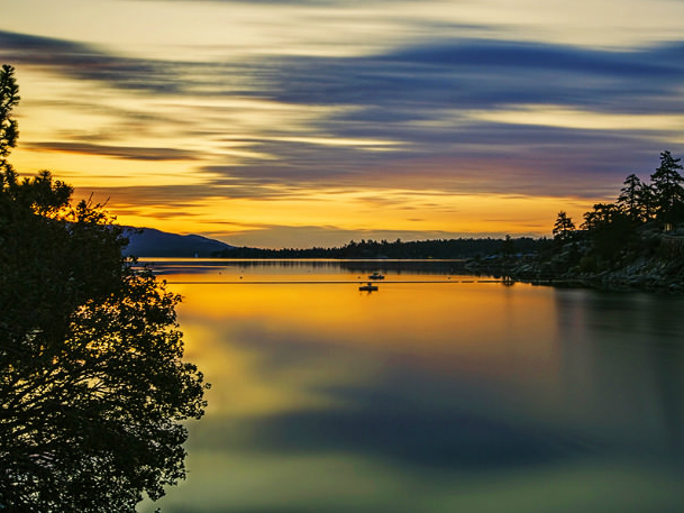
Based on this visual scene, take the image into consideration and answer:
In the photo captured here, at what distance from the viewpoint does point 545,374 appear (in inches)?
1585

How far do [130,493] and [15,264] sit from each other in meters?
5.43

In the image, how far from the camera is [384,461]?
918 inches

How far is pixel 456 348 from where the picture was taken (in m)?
51.0

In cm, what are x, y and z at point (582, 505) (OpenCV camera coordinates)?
(624, 647, 1886)

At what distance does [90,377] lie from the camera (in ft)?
50.9

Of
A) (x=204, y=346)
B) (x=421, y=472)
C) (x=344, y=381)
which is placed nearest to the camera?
(x=421, y=472)

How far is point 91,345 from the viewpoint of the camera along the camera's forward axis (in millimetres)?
15862

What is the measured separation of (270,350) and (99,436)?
120ft

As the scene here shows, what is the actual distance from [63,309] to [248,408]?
59.6 feet

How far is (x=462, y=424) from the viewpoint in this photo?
93.0ft

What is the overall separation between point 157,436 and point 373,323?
5125 centimetres

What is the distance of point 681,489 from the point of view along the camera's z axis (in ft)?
66.2

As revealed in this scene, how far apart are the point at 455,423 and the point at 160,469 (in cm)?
1502

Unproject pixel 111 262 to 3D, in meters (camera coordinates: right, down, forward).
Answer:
(-5.05, 0.12, 16.22)

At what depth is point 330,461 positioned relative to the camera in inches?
919

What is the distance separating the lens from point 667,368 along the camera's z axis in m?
41.1

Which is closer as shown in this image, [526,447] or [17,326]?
[17,326]

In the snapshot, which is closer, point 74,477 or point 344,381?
point 74,477

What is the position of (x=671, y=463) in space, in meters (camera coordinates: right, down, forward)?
(10.34, 6.49, 22.74)

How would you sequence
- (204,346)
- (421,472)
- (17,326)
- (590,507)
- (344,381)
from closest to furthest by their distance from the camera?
(17,326)
(590,507)
(421,472)
(344,381)
(204,346)

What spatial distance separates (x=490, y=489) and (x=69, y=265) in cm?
1257

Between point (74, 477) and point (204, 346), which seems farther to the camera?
point (204, 346)
